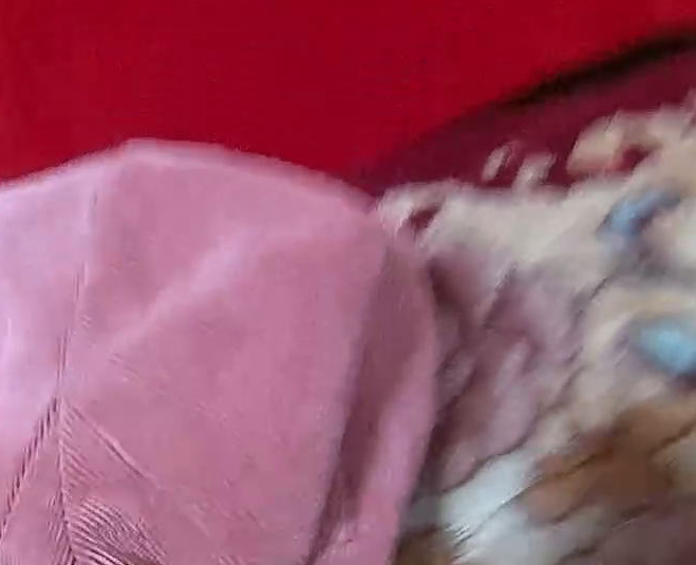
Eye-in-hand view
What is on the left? It is a piece of pink fabric with seams and fine ribbed creases.
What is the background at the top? The background at the top is a plain, bright red surface.
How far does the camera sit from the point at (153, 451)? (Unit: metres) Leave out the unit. 0.131
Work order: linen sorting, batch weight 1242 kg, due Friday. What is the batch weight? 1242 kg
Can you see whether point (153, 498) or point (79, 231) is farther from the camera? point (79, 231)
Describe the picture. A blurry close-up shows pink cloth beside a multicoloured patterned fabric, with a plain red area behind them.
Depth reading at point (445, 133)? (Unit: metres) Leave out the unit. 0.368
